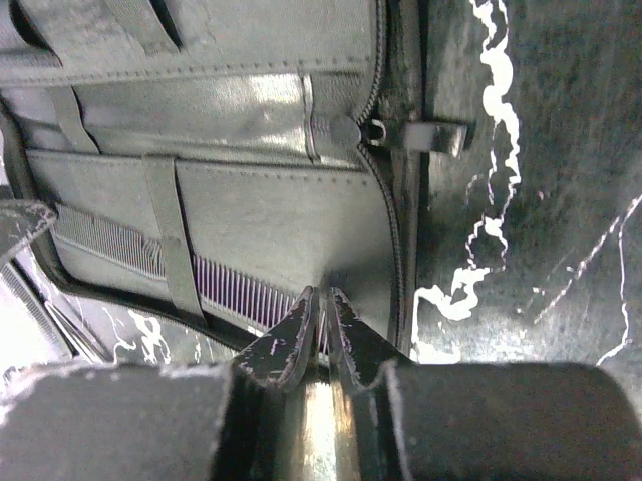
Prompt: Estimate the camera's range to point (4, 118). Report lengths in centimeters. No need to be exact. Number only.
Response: 20

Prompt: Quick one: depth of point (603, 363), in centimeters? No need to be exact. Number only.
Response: 12

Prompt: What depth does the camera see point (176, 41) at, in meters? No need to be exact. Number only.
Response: 0.13

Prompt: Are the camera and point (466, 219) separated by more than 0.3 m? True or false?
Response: false

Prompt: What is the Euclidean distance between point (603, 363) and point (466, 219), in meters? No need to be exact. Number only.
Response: 0.06

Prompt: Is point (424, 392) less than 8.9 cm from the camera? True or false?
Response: true

